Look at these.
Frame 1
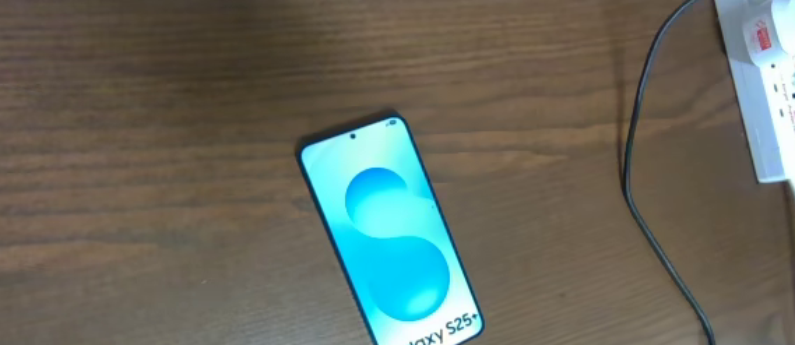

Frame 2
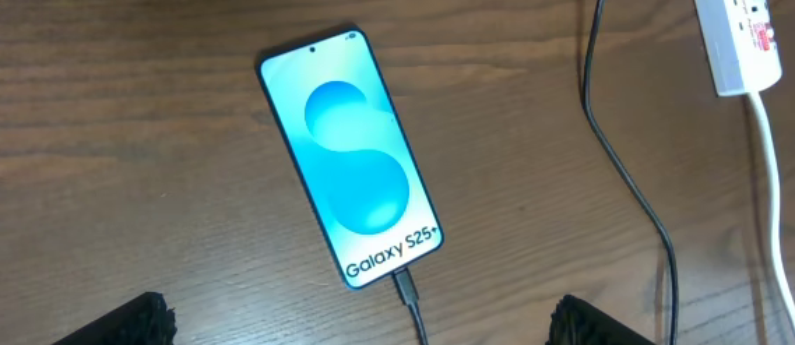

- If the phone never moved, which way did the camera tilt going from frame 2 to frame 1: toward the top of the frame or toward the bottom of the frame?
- Toward the top of the frame
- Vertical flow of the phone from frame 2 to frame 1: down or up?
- Down
